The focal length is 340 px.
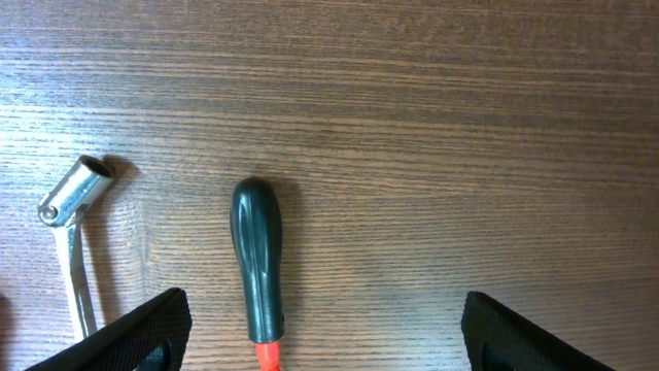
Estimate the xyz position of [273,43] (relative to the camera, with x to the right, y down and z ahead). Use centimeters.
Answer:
(-2.5, -6.7, 15.7)

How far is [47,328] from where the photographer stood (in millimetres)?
166

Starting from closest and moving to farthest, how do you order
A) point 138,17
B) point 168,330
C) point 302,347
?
point 168,330 → point 138,17 → point 302,347

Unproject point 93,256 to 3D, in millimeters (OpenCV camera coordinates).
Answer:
(-115, 35, 164)

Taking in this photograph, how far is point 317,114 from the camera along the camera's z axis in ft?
0.531

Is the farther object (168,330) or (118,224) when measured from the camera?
(118,224)

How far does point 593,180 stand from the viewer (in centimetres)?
17.3

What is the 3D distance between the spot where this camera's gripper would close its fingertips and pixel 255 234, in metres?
0.061

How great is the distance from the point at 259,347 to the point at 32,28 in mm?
181

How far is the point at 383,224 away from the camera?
16.9cm

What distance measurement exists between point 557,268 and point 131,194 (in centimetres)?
22.3

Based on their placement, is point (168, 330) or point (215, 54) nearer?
point (168, 330)

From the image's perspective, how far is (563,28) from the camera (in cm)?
16.4

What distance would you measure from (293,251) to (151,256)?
7.1cm

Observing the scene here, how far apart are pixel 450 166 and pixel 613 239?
99mm

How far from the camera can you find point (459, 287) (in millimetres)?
175

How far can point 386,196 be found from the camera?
0.168 metres

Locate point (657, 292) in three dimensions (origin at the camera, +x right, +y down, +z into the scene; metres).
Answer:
(0.180, 0.059, 0.181)

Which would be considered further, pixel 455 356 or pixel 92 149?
pixel 455 356

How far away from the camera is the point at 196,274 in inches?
6.59

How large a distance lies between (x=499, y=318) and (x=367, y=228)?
0.096 meters

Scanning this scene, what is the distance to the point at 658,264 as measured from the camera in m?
0.179

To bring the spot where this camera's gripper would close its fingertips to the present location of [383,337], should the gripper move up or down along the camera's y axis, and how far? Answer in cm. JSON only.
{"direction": "down", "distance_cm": 4.6}

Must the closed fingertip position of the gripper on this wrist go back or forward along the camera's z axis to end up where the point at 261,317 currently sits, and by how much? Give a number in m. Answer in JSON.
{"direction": "forward", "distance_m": 0.058}

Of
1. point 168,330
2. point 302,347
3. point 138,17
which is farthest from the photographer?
point 302,347

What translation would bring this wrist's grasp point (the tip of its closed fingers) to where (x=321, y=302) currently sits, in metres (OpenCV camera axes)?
(-0.002, 0.026, 0.077)

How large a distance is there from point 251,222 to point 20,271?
12.2 cm
